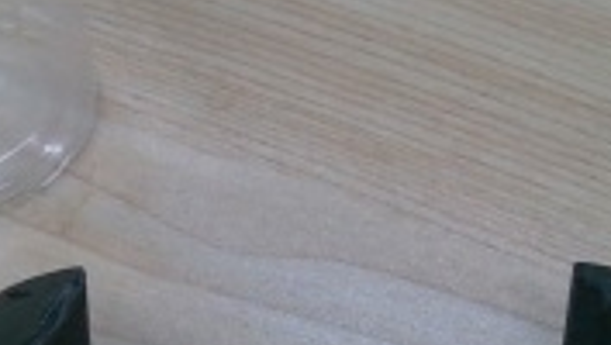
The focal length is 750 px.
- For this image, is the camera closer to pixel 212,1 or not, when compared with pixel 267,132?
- No.
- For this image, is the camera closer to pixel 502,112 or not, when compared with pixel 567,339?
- No.
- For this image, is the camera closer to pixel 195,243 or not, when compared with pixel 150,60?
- Yes.
